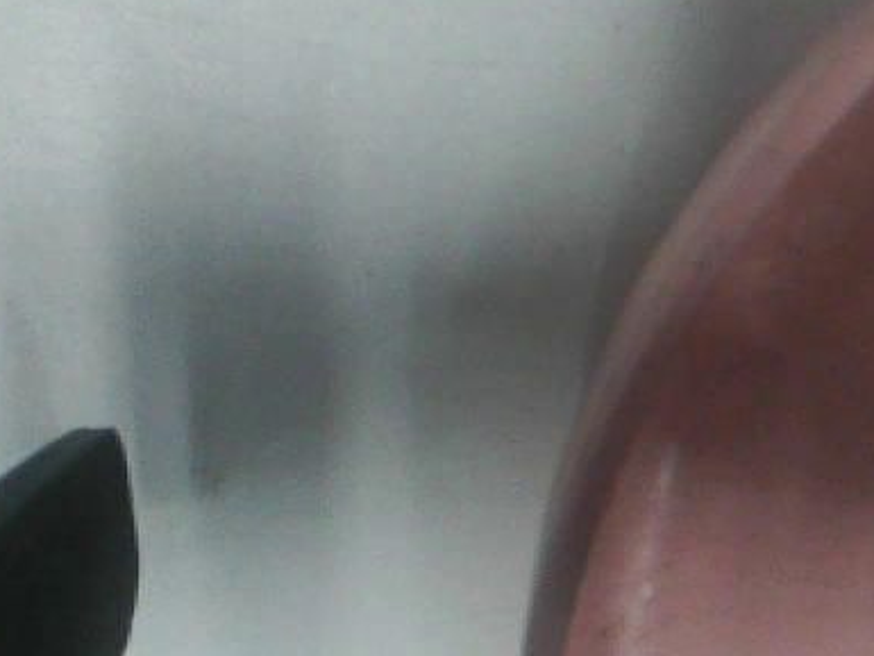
> Up or down, in the image from the gripper's camera, to point the fingers at the pink plate @ x=698, y=309?
Up
> how far left or right do the fingers have to go to be in line with the pink plate @ x=698, y=309
Use centimeters.
Right by 2.0 centimeters
> tcp to the pink plate @ x=698, y=309 along the approach axis, how far
Use centimeters.
Roughly 1.0 centimeters
